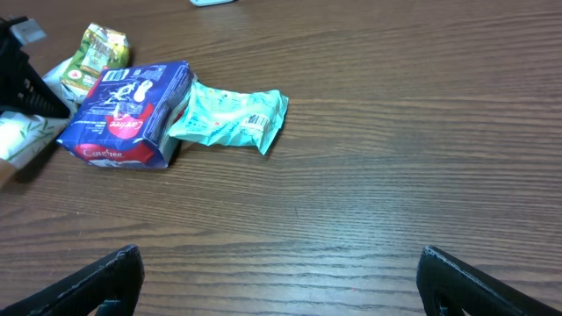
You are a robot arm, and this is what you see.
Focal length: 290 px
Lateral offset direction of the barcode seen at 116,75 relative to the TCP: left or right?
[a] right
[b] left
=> [b]
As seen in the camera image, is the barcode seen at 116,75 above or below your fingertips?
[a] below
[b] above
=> [b]
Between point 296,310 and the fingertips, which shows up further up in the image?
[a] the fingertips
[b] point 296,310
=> [a]
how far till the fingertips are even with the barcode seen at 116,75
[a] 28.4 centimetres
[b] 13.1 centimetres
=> [a]
